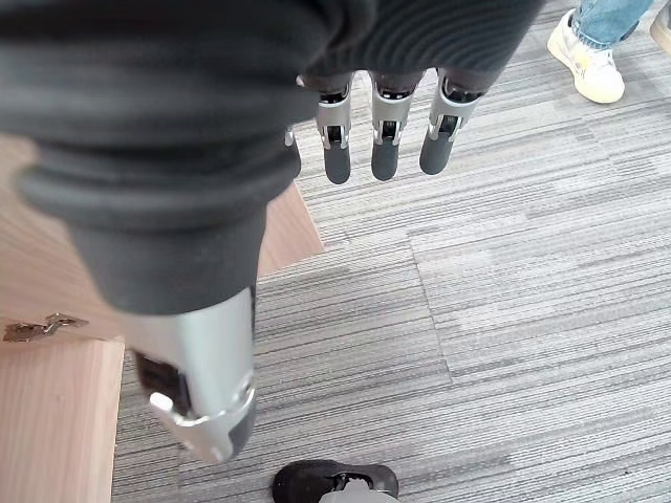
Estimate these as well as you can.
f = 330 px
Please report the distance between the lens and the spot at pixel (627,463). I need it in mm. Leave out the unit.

435

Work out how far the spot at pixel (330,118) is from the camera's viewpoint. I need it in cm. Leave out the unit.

14.9

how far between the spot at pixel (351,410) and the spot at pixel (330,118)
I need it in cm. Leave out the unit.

44.6

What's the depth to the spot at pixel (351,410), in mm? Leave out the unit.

494

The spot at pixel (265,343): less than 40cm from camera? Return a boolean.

false

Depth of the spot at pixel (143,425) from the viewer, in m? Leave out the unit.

0.507

